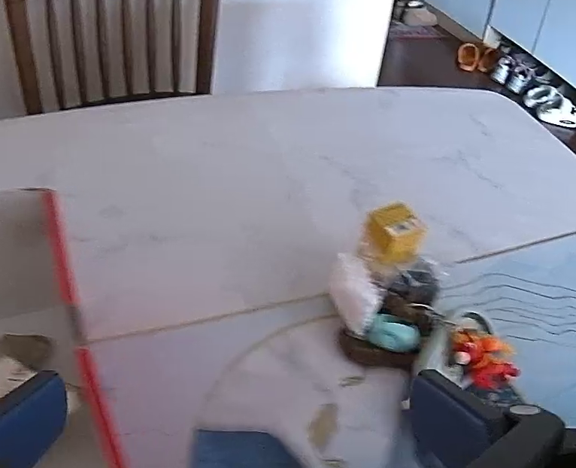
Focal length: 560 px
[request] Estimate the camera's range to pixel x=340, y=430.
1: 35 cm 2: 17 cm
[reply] 1
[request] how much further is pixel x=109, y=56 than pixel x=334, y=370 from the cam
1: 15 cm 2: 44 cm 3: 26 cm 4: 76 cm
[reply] 4
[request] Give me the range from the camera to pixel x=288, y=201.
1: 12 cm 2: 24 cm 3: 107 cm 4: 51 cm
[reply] 4
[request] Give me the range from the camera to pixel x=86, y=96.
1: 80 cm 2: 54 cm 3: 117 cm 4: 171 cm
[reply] 3
